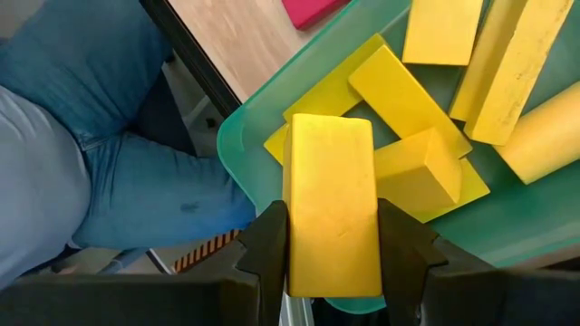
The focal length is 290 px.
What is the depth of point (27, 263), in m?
0.565
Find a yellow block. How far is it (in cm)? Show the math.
Location: (329, 194)
Edge pixels: (325, 116), (335, 296)
Size in pixels = sqrt((335 - 325)**2 + (296 - 116)**2) = 180 px
Actual size ~ 5.9 cm
Depth = focal length * actual size / size in pixels = 290 * 5.9 / 180 = 9.5 cm
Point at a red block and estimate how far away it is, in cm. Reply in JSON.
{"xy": [313, 14], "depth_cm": 17.7}
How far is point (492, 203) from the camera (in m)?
0.172
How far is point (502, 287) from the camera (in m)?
0.042
